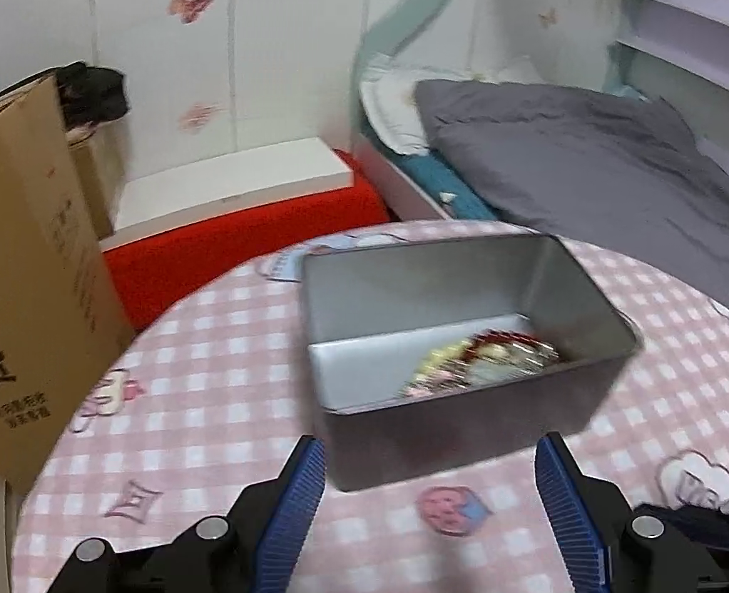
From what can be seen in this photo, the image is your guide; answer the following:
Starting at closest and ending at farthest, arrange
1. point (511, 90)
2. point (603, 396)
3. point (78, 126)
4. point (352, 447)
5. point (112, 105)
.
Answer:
point (352, 447) < point (603, 396) < point (78, 126) < point (112, 105) < point (511, 90)

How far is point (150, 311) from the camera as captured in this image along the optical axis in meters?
1.065

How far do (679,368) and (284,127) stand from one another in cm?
128.5

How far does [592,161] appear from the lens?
0.967 m

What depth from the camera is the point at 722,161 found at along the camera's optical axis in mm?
1184

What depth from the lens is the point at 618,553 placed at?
0.061 m

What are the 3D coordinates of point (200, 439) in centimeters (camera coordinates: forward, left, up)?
(20.8, 8.6, -7.1)

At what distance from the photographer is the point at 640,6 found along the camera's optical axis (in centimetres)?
127.8

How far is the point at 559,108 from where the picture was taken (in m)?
1.142

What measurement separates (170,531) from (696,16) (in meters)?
1.949

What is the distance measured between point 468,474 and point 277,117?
128.3 cm

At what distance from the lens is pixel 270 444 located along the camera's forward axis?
20.7 centimetres

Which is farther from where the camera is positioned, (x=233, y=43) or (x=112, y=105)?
(x=233, y=43)

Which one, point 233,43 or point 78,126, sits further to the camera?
point 233,43

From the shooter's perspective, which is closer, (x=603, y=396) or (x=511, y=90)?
(x=603, y=396)

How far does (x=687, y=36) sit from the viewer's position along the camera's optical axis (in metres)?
1.115

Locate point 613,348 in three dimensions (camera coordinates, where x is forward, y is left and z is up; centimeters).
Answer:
(18.5, -11.8, -2.4)

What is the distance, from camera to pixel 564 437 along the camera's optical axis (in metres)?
0.205

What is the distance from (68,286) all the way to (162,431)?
58.7cm

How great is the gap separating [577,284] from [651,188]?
92.7cm

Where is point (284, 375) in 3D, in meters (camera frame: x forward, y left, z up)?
(0.240, 0.045, -0.043)

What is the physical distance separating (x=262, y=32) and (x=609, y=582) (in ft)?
4.400

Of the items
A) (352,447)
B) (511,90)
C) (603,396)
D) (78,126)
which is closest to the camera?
(352,447)
